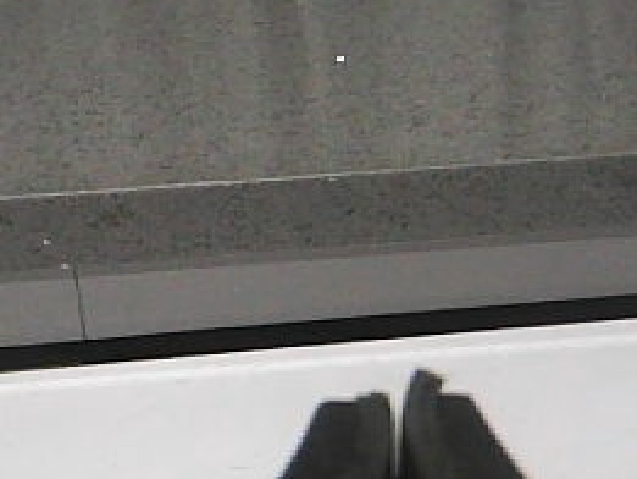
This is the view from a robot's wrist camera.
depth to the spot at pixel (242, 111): 62.9 centimeters
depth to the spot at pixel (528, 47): 69.3 centimeters
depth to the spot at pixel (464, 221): 56.8 centimeters
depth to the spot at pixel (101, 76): 68.5 centimeters
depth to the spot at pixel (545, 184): 56.0 centimeters
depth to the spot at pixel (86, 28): 76.3 centimeters
